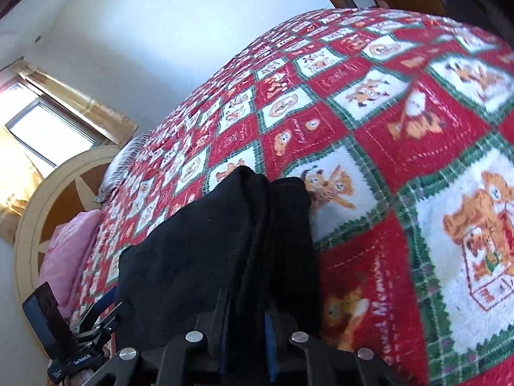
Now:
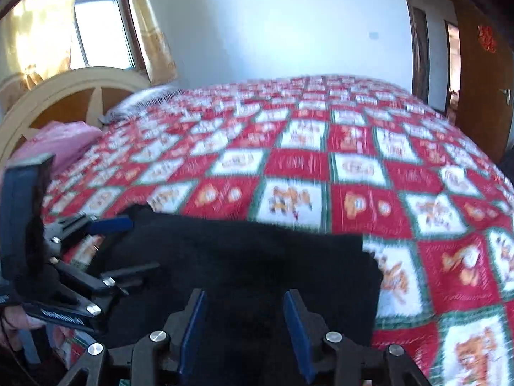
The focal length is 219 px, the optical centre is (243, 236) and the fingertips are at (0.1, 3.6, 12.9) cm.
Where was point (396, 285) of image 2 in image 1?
[338, 192]
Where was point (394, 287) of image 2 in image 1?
[335, 196]
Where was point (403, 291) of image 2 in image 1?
[348, 193]
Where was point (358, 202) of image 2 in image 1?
[285, 136]
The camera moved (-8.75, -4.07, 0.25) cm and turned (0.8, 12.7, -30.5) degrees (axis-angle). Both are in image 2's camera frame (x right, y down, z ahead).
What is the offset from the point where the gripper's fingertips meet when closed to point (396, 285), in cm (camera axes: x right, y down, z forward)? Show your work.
Same point in image 1: (338, 192)
Lens distortion: too large to triangulate
Depth ≈ 14.6 cm
Right of the camera ≈ 12.8 cm
Down from the camera ≈ 4.0 cm
From the fingertips = (right, down, depth) − fingertips = (12.8, 4.0, 14.6) − (0.1, 3.6, 12.9) = (12.7, 0.4, 1.7) cm
If I closed now, would that point be between the fingertips? no
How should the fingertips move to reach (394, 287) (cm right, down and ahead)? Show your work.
Same point in image 1: (335, 196)
Lens distortion: too large to triangulate
Depth ≈ 14.5 cm
Right of the camera ≈ 12.4 cm
Down from the camera ≈ 4.2 cm
From the fingertips = (right, down, depth) − fingertips = (12.4, 4.2, 14.5) − (0.1, 3.6, 12.9) = (12.3, 0.6, 1.6) cm
If I closed now, would that point be between the fingertips? no
